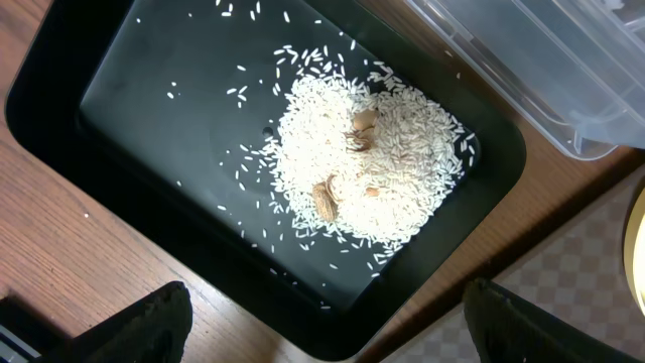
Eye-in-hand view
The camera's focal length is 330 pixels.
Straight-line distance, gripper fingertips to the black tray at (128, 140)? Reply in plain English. Approximately 8.4 inches.
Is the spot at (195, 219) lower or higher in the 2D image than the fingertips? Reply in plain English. The spot at (195, 219) is higher in the 2D image.
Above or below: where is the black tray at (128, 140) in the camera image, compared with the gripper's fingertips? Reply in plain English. The black tray at (128, 140) appears above the gripper's fingertips in the camera image.
